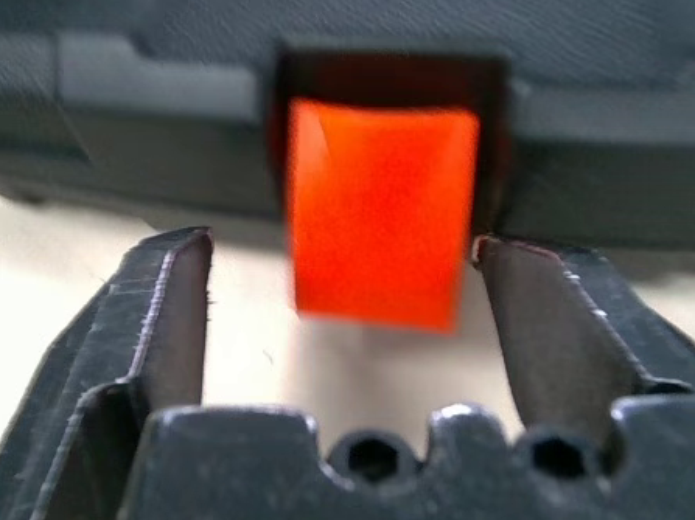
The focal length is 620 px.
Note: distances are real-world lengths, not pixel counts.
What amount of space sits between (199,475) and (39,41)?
0.303ft

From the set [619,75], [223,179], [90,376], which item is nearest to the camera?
[90,376]

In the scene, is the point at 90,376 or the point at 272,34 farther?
the point at 272,34

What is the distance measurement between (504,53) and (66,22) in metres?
0.079

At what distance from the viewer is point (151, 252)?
0.088 metres

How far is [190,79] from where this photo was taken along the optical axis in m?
0.099

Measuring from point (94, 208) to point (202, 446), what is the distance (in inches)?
5.00

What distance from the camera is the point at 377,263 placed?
100 mm

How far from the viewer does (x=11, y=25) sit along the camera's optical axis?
0.363 ft

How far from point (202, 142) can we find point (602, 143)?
6.4cm

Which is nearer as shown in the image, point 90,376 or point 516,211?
point 90,376

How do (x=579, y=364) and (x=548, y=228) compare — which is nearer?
(x=579, y=364)

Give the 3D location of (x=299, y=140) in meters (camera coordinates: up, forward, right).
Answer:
(0.019, 0.097, -0.008)

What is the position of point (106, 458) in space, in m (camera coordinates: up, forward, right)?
(-0.020, 0.062, -0.025)

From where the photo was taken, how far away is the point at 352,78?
0.099 m

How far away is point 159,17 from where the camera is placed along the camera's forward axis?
0.105 metres

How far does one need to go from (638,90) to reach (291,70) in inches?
2.09

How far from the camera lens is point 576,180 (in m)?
0.099

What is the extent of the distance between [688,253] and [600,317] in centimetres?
5.8

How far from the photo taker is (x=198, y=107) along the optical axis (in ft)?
0.325

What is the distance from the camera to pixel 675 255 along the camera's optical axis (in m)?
0.119

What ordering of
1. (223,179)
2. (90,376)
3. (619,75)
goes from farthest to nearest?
(223,179)
(619,75)
(90,376)

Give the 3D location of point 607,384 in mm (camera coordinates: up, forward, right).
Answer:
(-14, 70, 29)
